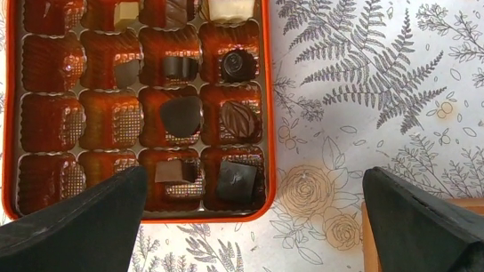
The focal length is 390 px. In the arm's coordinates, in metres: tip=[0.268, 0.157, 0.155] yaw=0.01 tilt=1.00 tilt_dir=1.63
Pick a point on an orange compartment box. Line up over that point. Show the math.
Orange compartment box: at (123, 39)
Spot straight below the gripper: (269, 176)
Offset right in the image ~ -0.111 m
Offset up in the image ~ 0.104 m
Image right, in the arm's axes = (cos(yaw), sin(yaw)) = (cos(0.01), sin(0.01)) = (1.000, 0.010)
Image up, in the arm's axes = (-sin(yaw), cos(yaw)) = (-0.010, 1.000)
Move = offset right * image right + offset up * image up = -0.111 * (1.000, 0.010) + 0.104 * (-0.010, 1.000) = (-0.112, 0.103) m
Goal = tip + move = (0.268, 0.157) + (-0.112, 0.103) = (0.156, 0.260) m
Length of the move = sqrt((-0.112)**2 + 0.103**2) = 0.152 m
Already lined up (within 0.02 m)? 0.152 >= 0.02, so no
